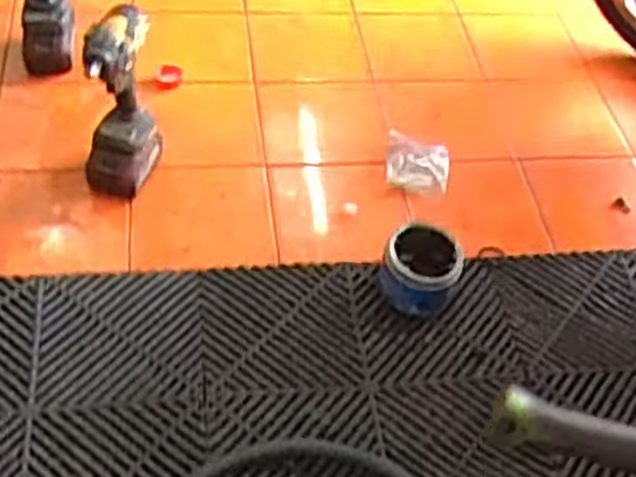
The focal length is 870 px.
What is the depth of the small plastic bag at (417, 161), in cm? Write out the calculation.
Opposite edges: (386, 161), (450, 161)
Actual size ≈ 9.7 cm
Size in pixels = 450 − 386 = 64 px
Distance = focal length × actual size ÷ size in pixels = 870 × 9.7 ÷ 64 = 131.9 cm
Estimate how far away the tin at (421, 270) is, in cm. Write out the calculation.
Opposite edges: (421, 222), (421, 317)
Actual size ≈ 12.3 cm
Size in pixels = 317 − 222 = 95 px
Distance = focal length × actual size ÷ size in pixels = 870 × 12.3 ÷ 95 = 112.6 cm
